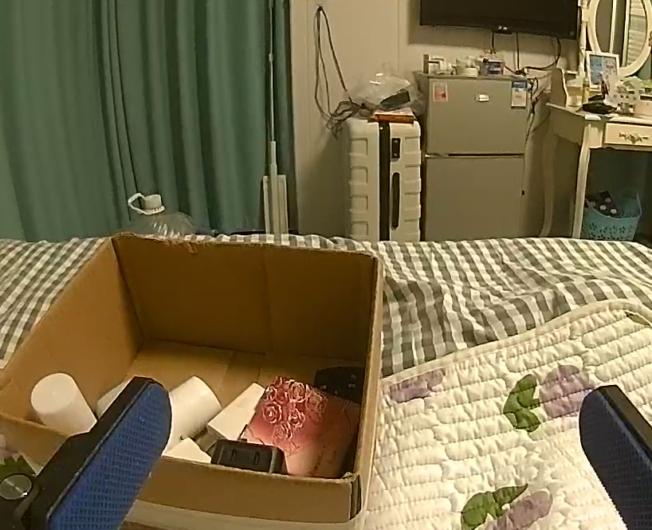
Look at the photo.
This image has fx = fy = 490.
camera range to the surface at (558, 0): 1.76 m
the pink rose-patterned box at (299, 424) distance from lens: 0.31 m
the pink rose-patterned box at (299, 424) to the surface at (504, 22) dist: 2.06 m
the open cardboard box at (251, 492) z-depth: 0.22 m
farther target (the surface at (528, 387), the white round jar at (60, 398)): the surface at (528, 387)
